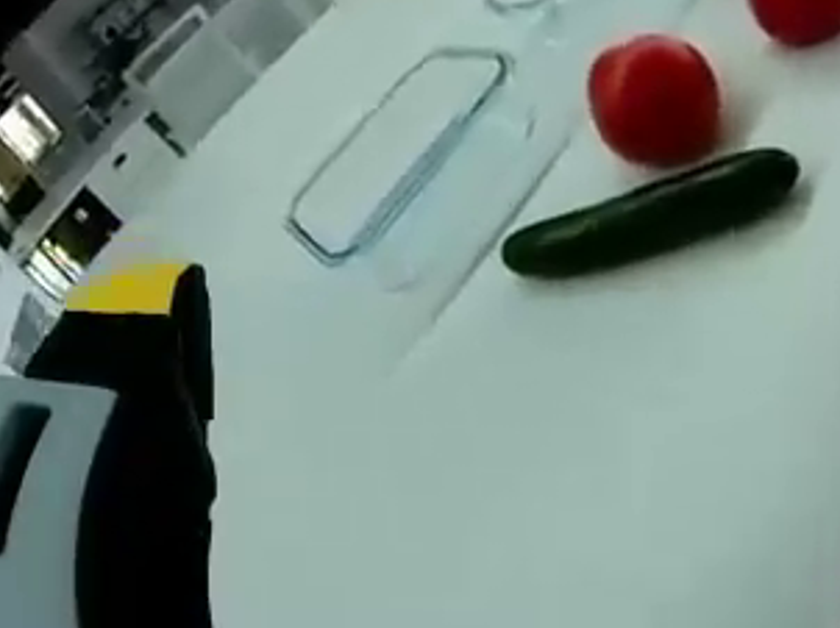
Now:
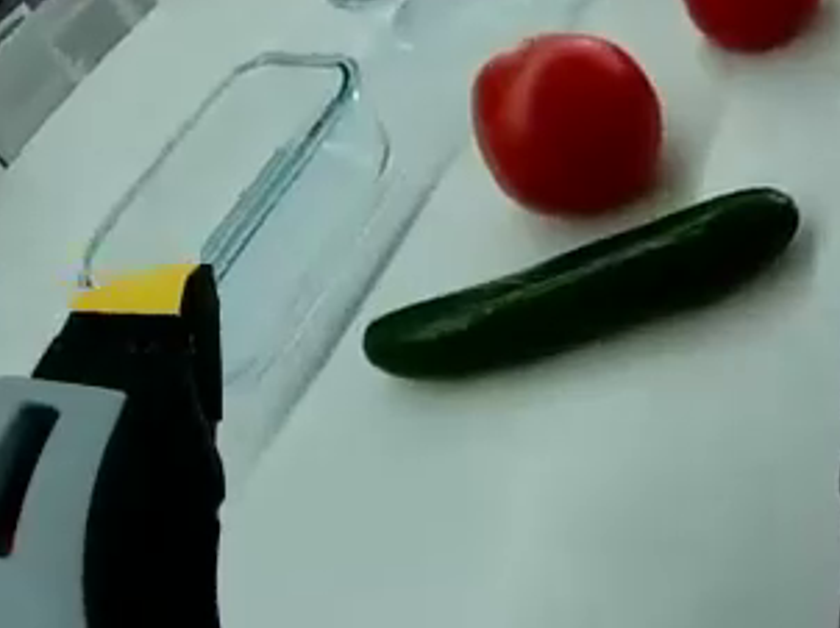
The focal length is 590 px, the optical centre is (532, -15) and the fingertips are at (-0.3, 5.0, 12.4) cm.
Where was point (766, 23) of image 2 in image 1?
[808, 26]
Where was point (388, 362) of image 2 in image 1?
[519, 266]
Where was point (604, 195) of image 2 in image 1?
[677, 151]
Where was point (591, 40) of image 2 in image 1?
[672, 39]
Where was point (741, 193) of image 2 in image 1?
[761, 149]
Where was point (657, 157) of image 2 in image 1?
[717, 125]
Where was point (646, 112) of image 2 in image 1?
[708, 93]
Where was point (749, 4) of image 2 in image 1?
[794, 11]
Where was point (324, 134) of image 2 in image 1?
[483, 110]
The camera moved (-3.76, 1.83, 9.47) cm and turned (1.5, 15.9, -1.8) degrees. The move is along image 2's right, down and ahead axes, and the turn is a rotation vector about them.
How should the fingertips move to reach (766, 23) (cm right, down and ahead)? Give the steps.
Match in image 1: (808, 26)
Lens distortion: too large to triangulate
Depth by eye ≈ 23.8 cm
Right of the camera ≈ 10.0 cm
Down from the camera ≈ 1.6 cm
Offset = (right, down, depth) − fingertips = (10.0, 1.6, 23.8) − (-0.3, 5.0, 12.4) = (10.3, -3.4, 11.4) cm
Between the fingers? no
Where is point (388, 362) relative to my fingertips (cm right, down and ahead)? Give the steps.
Match in image 1: (519, 266)
Lens distortion: too large to triangulate
Depth by eye ≈ 17.5 cm
Right of the camera ≈ -5.2 cm
Down from the camera ≈ 13.5 cm
Offset = (right, down, depth) − fingertips = (-5.2, 13.5, 17.5) − (-0.3, 5.0, 12.4) = (-4.9, 8.5, 5.1) cm
Between the fingers? no
